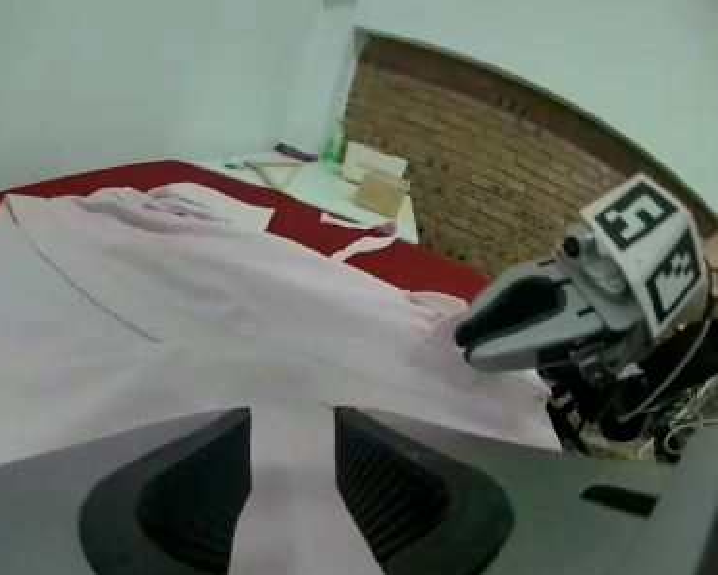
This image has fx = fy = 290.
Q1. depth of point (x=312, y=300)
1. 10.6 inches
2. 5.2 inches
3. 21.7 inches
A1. 1. 10.6 inches

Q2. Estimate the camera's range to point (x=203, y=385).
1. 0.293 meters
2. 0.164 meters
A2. 2. 0.164 meters

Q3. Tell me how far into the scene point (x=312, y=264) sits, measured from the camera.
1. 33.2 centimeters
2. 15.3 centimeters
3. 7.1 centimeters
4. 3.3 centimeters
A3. 1. 33.2 centimeters

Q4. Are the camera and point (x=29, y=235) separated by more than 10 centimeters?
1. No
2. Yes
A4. 2. Yes

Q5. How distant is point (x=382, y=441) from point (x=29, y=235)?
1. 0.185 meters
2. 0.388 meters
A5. 2. 0.388 meters

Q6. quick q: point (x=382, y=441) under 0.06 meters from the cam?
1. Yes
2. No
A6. 2. No

